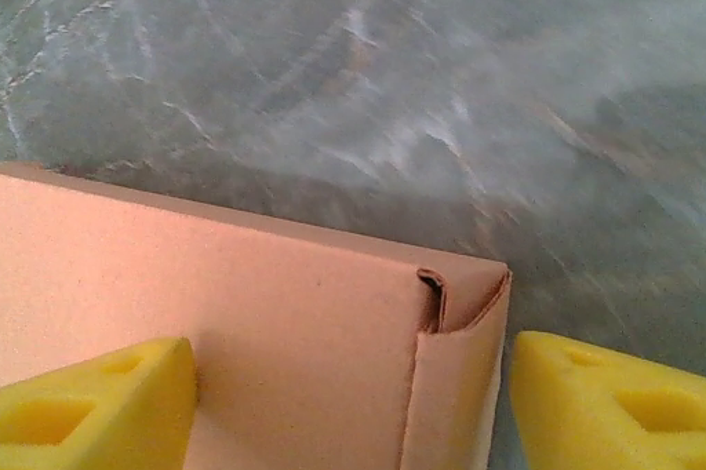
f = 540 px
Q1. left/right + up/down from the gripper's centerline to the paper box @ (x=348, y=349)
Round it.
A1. left: 0 centimetres, then up: 1 centimetre

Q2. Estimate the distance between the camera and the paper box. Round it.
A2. around 8 centimetres

